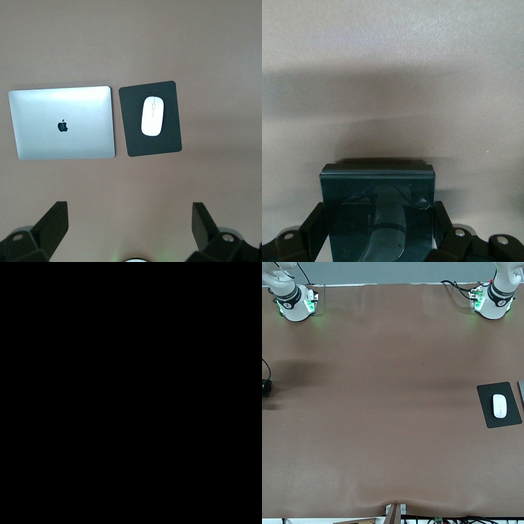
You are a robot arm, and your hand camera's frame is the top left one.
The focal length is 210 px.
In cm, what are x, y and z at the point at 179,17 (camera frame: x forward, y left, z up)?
(56.2, -13.2, 30.6)

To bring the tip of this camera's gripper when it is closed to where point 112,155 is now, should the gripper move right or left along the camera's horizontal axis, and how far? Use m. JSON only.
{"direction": "left", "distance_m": 0.055}

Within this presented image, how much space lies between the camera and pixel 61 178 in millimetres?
678

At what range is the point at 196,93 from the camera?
59.3 centimetres

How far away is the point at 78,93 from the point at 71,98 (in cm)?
2.7

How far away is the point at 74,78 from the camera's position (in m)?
0.619

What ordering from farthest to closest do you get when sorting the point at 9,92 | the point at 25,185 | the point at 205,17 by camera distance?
the point at 25,185 > the point at 9,92 > the point at 205,17

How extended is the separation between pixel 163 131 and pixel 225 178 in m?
0.242

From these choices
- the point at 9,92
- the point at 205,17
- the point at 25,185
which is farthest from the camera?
the point at 25,185

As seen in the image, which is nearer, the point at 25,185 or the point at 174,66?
the point at 174,66

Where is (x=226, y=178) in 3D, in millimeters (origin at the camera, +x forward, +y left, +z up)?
(628, -292, -146)

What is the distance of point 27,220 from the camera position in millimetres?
718

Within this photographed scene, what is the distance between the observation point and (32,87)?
63.5 cm

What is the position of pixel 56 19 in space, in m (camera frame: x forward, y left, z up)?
(0.595, 0.207, 0.307)

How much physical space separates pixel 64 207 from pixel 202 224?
9.2 centimetres

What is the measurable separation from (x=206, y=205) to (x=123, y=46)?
1.774 ft

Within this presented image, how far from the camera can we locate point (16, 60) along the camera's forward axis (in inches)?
24.62

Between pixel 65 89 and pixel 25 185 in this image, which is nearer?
pixel 65 89

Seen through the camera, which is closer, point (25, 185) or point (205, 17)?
point (205, 17)

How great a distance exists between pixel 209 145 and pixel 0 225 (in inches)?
28.91

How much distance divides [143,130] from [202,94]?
0.197 meters

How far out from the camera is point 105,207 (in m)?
0.682

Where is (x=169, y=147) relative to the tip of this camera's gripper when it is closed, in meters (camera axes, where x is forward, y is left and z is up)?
(0.464, -0.116, 0.014)

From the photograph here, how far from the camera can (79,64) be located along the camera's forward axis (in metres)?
0.610

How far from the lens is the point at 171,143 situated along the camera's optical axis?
0.626 m

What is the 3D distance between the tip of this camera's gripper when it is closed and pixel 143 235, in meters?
0.596

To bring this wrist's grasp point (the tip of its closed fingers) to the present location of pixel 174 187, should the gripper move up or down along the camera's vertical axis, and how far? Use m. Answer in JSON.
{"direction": "down", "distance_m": 0.112}
